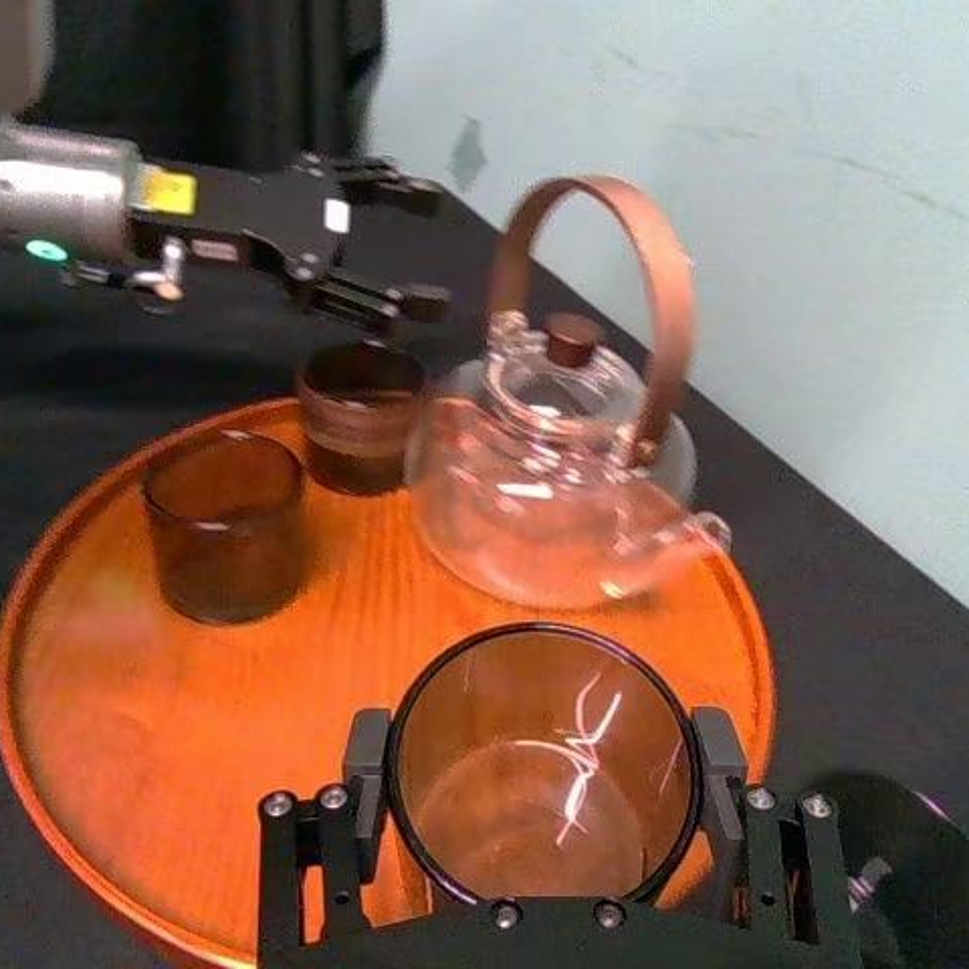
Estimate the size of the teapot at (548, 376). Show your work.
Physical span ≈ 18.4 cm
Edge pixels: (522, 200), (583, 605)
Span in pixels = √((583 − 522)² + (605 − 200)²) = 410 px
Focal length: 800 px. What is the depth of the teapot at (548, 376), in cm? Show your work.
Distance = focal length × physical span / span in pixels = 800 × 18.4 / 410 = 35.9 cm
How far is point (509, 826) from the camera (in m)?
0.194
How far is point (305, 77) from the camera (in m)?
0.957
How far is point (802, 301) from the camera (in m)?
0.497
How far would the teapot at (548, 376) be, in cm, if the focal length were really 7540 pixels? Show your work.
Distance = focal length × physical span / span in pixels = 7540 × 18.4 / 410 = 338.4 cm
